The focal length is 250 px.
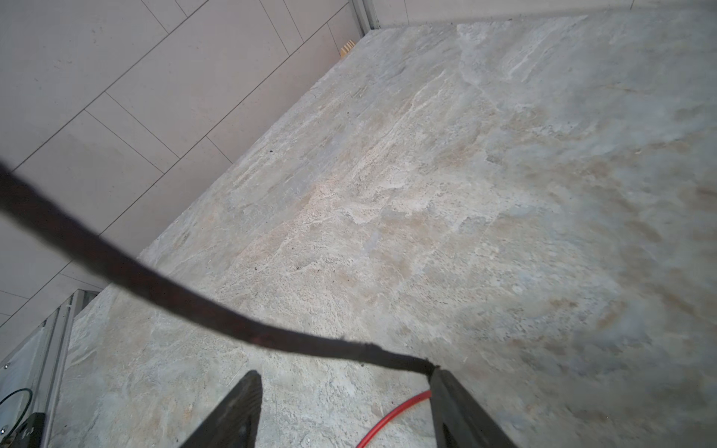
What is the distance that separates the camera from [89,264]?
0.148ft

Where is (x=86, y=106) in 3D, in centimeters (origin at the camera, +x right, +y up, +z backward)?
(-37.3, 18.3, -36.3)

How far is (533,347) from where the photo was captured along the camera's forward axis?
142mm

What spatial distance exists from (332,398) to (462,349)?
92mm

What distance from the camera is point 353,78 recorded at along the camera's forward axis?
41.1 centimetres

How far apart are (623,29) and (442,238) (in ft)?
0.802

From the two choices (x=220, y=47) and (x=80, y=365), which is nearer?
(x=80, y=365)

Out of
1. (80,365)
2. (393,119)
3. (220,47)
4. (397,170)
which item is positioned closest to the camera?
(397,170)

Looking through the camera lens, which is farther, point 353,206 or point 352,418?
point 353,206

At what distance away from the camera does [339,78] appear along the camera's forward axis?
1.418 ft

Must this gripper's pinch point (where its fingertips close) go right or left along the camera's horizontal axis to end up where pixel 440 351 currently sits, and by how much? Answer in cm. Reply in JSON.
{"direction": "right", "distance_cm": 6.2}

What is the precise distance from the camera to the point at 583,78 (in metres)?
0.217

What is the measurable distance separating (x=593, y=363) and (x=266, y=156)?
418mm

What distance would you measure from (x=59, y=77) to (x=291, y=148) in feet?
1.029

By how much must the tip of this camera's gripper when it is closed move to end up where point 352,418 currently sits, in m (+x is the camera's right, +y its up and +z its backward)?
(0.006, -0.057, -0.069)

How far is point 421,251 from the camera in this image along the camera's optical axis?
7.94 inches

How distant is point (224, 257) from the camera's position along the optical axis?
1.036 feet

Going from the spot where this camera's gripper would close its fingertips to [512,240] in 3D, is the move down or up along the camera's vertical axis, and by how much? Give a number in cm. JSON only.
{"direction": "up", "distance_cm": 5.0}

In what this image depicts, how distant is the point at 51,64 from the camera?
0.331 meters

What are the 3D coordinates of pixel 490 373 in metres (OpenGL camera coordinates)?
(0.083, -0.071, -0.144)

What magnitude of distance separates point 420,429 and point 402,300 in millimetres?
74

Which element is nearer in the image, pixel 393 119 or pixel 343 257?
pixel 343 257

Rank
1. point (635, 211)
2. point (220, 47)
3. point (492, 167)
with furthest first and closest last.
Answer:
point (220, 47), point (492, 167), point (635, 211)

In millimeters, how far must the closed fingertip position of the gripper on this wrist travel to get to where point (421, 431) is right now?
85

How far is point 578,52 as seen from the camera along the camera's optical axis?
0.769 ft

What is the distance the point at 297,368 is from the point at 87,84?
0.470 meters

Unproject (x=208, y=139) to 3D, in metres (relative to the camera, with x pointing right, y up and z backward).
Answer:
(-0.253, 0.175, -0.465)
